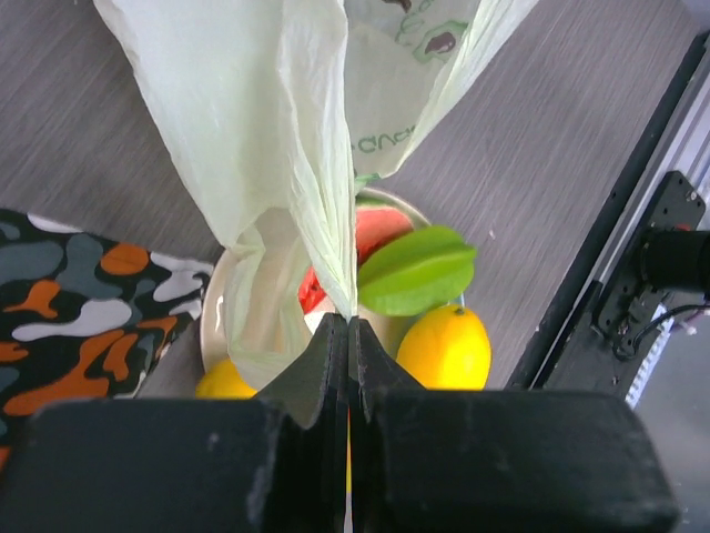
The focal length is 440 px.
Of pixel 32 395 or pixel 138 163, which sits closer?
pixel 32 395

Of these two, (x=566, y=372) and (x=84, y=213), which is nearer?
(x=84, y=213)

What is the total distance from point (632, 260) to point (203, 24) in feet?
1.467

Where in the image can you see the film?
[255, 133]

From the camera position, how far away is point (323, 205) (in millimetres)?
158

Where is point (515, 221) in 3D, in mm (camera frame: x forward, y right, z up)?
(399, 146, 43)

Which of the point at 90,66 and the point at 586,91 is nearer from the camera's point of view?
the point at 90,66

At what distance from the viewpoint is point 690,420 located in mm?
516

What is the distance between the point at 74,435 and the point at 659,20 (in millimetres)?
614

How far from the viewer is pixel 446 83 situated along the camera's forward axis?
0.201m

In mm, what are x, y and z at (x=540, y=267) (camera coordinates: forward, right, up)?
(414, 176, 2)

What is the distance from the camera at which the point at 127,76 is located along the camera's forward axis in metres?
0.275

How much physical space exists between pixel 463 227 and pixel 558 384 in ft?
0.629

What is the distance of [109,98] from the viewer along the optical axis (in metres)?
0.272

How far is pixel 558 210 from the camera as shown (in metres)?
0.419

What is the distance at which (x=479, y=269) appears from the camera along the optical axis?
387 mm

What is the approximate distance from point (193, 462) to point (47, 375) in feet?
0.745

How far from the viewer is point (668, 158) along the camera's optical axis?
1.557 feet
